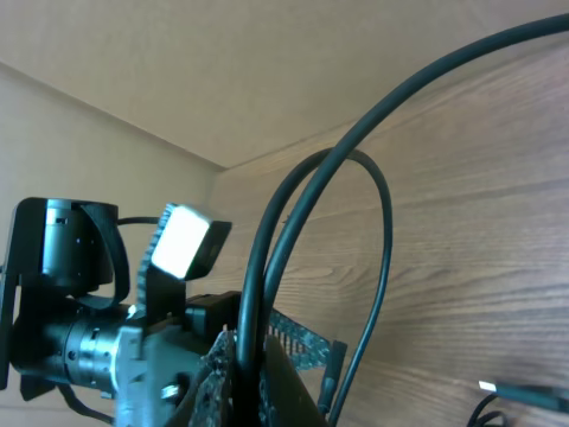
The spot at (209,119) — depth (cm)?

Somewhere near 75.2 cm.

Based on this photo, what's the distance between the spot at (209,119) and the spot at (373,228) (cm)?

Approximately 39.2 cm.

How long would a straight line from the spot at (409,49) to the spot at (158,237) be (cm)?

The distance is about 41.5 cm.

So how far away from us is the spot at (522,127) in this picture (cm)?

45.2 cm or so.

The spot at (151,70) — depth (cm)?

Close to 62.2 cm.

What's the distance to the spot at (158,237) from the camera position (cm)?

It's about 22.7 cm away.

